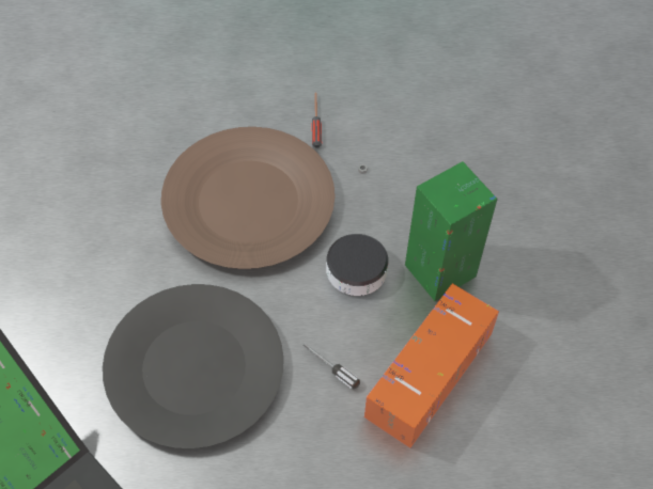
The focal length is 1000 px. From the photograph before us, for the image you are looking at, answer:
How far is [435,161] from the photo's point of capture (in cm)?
150.9

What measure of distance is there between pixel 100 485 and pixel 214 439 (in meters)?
0.15

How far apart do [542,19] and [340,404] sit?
0.77 metres

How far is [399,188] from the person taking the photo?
148.2 cm

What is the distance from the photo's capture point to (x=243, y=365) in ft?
4.32

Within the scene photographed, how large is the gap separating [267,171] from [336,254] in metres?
0.20

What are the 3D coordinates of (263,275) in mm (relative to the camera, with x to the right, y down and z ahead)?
(-88, 44, 1397)

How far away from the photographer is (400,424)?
1228 mm

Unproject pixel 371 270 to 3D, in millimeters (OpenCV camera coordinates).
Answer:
(61, 36, 1363)

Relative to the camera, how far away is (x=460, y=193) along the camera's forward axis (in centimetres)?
124.4

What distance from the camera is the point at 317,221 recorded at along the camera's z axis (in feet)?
4.69

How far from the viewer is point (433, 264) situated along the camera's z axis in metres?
1.32

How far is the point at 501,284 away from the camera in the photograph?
139.5 cm

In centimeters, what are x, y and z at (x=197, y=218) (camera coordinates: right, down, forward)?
(-18.7, -3.8, 144.1)

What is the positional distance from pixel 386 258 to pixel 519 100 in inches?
15.14

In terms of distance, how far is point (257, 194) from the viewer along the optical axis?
1.47m

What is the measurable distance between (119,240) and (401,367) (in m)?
0.46
